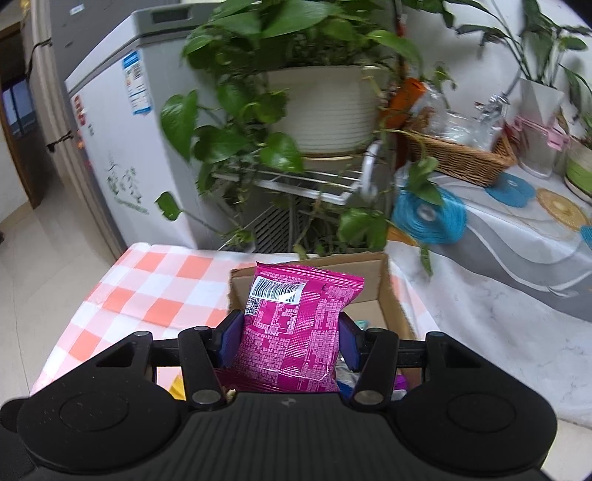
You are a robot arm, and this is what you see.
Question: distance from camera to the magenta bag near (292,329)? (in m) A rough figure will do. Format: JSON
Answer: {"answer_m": 0.13}

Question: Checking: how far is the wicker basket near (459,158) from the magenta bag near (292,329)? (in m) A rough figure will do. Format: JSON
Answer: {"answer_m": 0.36}

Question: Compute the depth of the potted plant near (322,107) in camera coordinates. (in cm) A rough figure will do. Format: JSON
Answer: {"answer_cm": 30}

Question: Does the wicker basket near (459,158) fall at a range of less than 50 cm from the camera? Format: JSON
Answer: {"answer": true}

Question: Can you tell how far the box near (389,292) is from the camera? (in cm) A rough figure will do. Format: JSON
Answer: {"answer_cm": 32}

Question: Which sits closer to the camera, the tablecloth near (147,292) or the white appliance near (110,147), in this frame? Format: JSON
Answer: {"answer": "tablecloth"}

